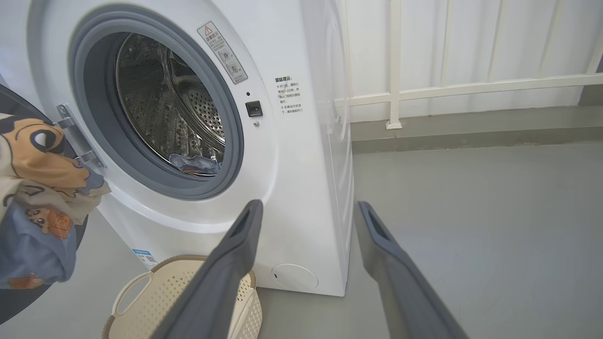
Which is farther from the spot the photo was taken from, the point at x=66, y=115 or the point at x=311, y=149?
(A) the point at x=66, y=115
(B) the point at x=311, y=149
A
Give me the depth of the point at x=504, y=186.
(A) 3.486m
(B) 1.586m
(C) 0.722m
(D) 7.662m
C
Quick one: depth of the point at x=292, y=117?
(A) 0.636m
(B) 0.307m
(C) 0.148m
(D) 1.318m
B
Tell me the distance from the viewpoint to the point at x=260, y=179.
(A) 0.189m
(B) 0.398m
B
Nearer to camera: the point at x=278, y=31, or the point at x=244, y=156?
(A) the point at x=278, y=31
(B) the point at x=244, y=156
A
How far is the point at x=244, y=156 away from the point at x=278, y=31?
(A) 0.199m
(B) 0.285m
A
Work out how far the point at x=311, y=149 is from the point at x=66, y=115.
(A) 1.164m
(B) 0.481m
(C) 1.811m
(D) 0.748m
B
